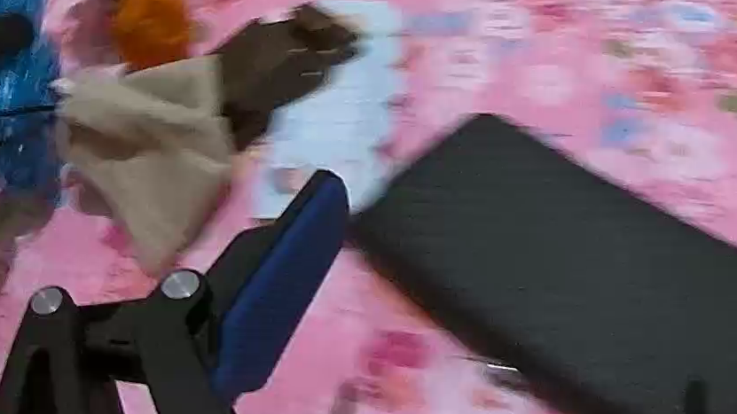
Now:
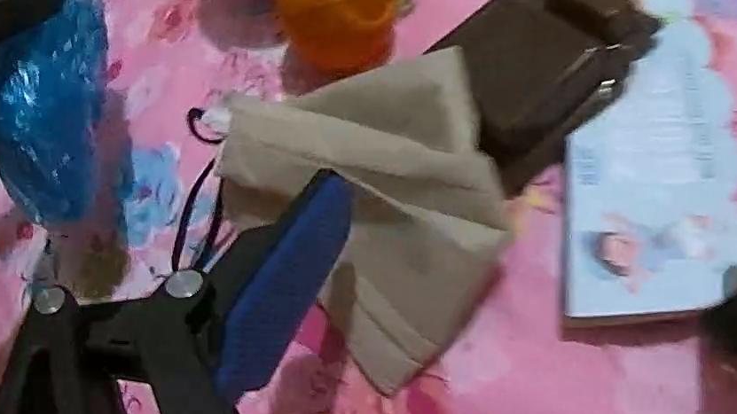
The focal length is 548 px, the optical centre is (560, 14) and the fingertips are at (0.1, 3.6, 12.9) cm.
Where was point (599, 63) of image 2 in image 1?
[299, 60]
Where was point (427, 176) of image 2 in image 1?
[186, 125]
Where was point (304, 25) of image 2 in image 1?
[128, 43]
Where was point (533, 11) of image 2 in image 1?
[278, 33]
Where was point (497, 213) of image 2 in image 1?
[226, 153]
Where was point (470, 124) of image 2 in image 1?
[216, 98]
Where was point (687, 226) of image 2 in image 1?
[342, 167]
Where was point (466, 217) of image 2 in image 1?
[207, 155]
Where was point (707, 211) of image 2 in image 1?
[357, 157]
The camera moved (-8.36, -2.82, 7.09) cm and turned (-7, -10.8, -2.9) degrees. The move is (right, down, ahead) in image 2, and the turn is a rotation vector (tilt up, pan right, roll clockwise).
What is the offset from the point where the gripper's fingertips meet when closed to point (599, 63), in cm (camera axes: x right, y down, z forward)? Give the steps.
Match in image 1: (299, 60)
Lens distortion: too large to triangulate
Depth by eye ~ 17.0 cm
Right of the camera = (x - centre x) * depth / focal length = (599 - 560) * 17.0 / 548 = 1.2 cm
Down from the camera = (y - centre y) * depth / focal length = (63 - 14) * 17.0 / 548 = 1.5 cm
Offset = (right, down, depth) - fingertips = (1.2, 1.5, 17.0) - (0.1, 3.6, 12.9) = (1.1, -2.1, 4.1) cm
Is that point where the fingertips would close? no
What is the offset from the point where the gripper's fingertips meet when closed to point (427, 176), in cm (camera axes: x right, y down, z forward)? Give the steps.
Match in image 1: (186, 125)
Lens distortion: too large to triangulate
Depth by eye ~ 13.2 cm
Right of the camera ~ -3.4 cm
Down from the camera ~ 4.1 cm
Offset = (right, down, depth) - fingertips = (-3.4, 4.1, 13.2) - (0.1, 3.6, 12.9) = (-3.5, 0.5, 0.3) cm
Is that point where the fingertips would close? maybe
